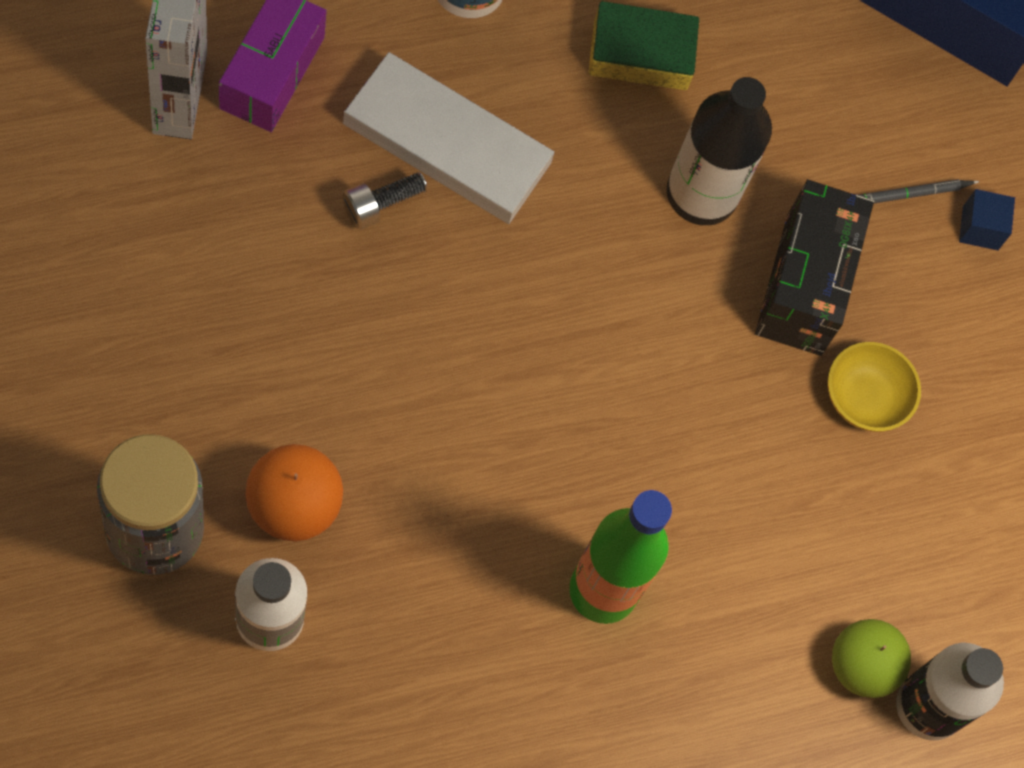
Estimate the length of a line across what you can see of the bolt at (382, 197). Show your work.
Real span: about 7.6 cm
Endpoints: (347, 212), (424, 181)
Apparent span = sqrt((424 - 347)^2 + (212 - 181)^2) = 83 px
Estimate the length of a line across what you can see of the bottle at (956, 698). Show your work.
Real span: about 5.9 cm
Endpoints: (931, 660), (972, 721)
Apparent span = sqrt((972 - 931)^2 + (721 - 660)^2) = 73 px
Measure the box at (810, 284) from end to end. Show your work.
Real span: about 14.5 cm
Endpoints: (794, 346), (836, 189)
Apparent span = sqrt((836 - 794)^2 + (346 - 189)^2) = 163 px
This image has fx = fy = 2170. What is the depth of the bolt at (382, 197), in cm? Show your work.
Depth = focal length * real span / apparent span = 2170 * 7.6 / 83 = 198.7 cm
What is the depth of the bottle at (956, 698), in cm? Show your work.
Depth = focal length * real span / apparent span = 2170 * 5.9 / 73 = 175.4 cm
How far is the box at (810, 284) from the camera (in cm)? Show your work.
Depth = focal length * real span / apparent span = 2170 * 14.5 / 163 = 193.0 cm
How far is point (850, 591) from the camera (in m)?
1.88
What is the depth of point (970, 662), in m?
1.72
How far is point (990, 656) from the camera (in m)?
1.72
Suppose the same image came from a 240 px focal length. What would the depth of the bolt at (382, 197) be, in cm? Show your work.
Depth = focal length * real span / apparent span = 240 * 7.6 / 83 = 22.0 cm
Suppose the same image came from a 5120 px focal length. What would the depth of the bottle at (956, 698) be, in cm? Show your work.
Depth = focal length * real span / apparent span = 5120 * 5.9 / 73 = 413.8 cm
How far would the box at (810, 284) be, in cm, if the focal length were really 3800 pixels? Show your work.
Depth = focal length * real span / apparent span = 3800 * 14.5 / 163 = 338.0 cm
